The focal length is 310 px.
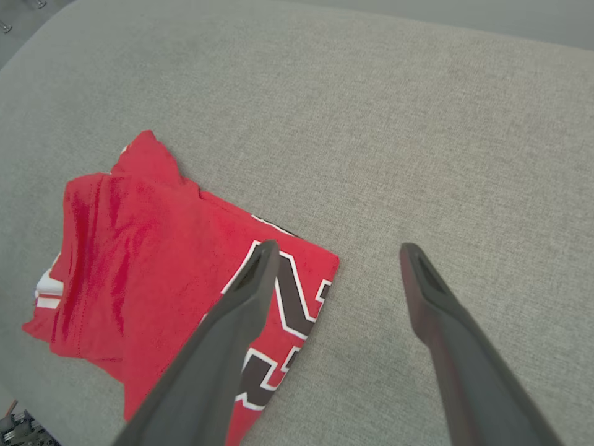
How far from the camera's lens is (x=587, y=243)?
17.8 centimetres

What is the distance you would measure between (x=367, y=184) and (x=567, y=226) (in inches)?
5.47

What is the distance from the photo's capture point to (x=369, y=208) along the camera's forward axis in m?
0.225

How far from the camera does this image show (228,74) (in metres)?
0.318

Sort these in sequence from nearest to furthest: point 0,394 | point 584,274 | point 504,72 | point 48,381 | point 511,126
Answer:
point 584,274 → point 511,126 → point 504,72 → point 48,381 → point 0,394

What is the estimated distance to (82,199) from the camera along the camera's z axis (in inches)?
9.31

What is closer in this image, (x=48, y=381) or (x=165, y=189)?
(x=165, y=189)

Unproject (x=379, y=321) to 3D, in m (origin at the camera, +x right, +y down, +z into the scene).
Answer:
(0.055, 0.066, 0.197)

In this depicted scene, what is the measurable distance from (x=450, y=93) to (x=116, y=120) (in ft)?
1.102

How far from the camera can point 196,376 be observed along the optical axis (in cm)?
6.3

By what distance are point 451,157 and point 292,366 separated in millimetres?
192

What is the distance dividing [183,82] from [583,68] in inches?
14.99

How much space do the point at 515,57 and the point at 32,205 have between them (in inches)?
19.71

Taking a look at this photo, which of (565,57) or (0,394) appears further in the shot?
(0,394)

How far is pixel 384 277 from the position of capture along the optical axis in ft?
0.672

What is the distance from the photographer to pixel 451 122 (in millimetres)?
234

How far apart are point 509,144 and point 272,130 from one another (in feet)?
0.637

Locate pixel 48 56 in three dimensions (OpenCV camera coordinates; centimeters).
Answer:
(-35.0, -23.5, 44.3)

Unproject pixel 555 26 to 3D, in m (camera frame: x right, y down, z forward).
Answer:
(0.339, -0.260, 0.354)

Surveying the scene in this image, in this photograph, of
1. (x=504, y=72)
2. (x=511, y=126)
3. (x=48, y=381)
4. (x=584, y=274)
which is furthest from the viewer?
(x=48, y=381)

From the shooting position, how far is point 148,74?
353 mm

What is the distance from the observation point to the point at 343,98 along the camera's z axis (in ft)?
0.883
